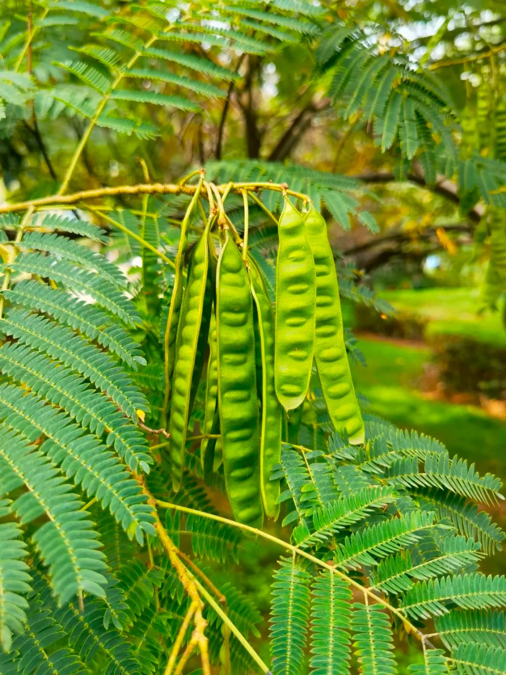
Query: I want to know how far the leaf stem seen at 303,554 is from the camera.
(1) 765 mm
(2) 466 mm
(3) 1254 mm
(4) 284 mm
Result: 4
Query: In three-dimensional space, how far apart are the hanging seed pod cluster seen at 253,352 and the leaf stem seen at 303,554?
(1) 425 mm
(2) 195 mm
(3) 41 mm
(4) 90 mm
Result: 4
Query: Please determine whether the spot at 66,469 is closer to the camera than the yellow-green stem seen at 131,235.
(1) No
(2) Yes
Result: 2
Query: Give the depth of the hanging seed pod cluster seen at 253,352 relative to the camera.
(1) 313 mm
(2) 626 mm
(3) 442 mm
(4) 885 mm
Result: 1
